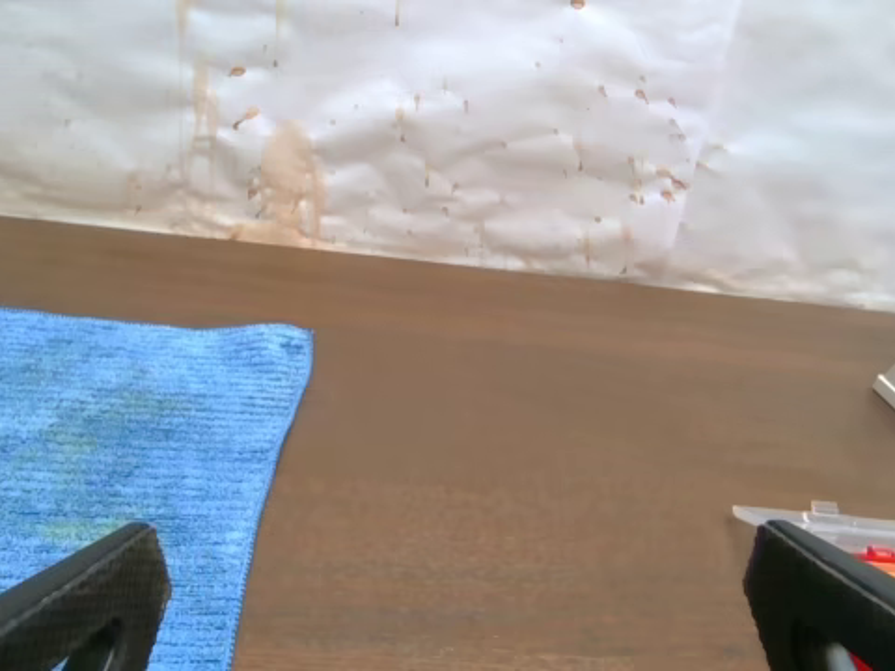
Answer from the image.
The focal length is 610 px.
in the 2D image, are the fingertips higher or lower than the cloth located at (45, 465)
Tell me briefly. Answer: In the 2D image, the fingertips appear lower than the cloth located at (45, 465).
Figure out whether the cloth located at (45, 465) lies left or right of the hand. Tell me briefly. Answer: Left.
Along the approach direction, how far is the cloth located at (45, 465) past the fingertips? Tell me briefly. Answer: 17.1 cm along the approach axis.
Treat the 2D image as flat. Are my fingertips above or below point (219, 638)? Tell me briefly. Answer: In the 2D image, the fingertips are above point (219, 638).
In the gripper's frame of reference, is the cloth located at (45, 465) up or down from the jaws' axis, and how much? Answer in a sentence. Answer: Move 12.9 cm down.
